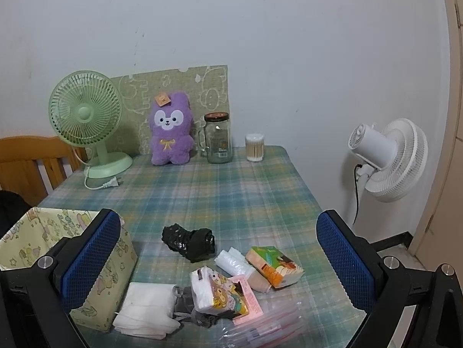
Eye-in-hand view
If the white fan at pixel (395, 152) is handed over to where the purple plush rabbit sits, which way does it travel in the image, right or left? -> Left.
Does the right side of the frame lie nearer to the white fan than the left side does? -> Yes.
